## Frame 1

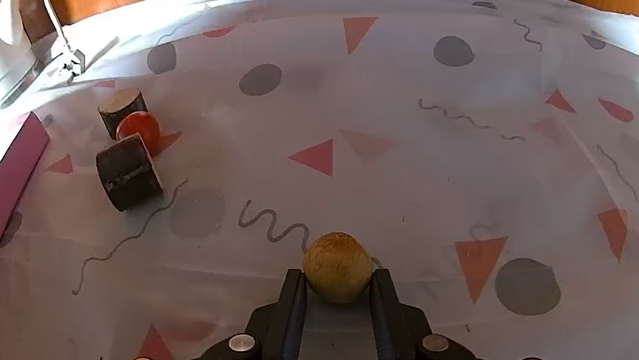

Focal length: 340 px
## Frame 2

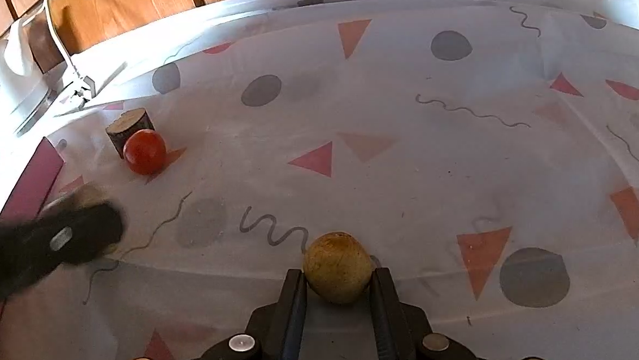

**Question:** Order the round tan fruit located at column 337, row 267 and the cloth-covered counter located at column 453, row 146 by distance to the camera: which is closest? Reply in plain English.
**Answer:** The round tan fruit is nearer.

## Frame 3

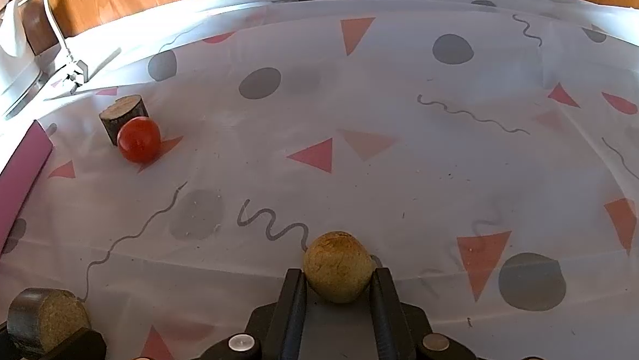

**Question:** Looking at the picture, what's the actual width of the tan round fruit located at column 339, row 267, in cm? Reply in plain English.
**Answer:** About 2.5 centimeters.

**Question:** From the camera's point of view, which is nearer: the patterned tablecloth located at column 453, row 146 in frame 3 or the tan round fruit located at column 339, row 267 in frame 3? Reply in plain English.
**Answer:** The nearer one is the tan round fruit.

